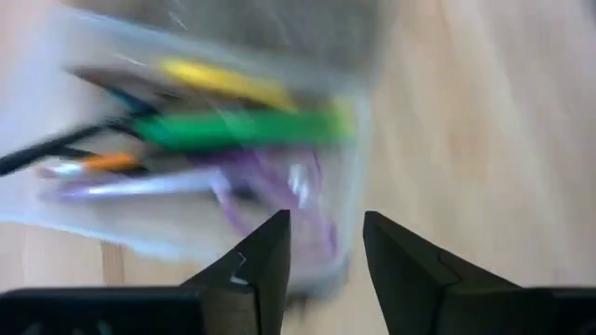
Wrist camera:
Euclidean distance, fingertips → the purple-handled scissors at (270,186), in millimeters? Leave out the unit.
115
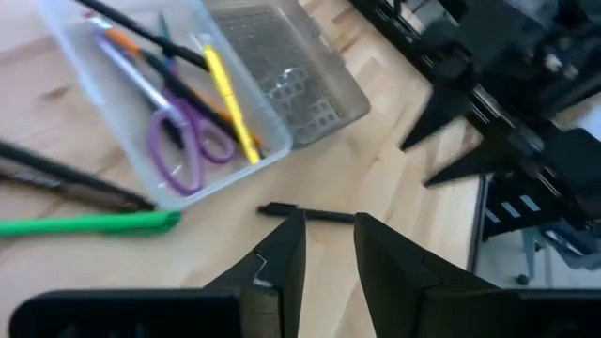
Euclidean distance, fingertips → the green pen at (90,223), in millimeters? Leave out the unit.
188
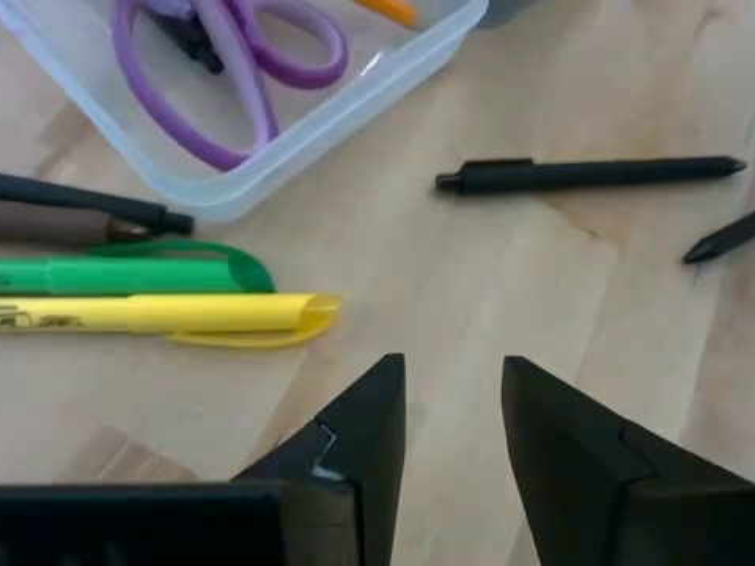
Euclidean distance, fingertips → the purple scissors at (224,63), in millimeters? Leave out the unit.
136
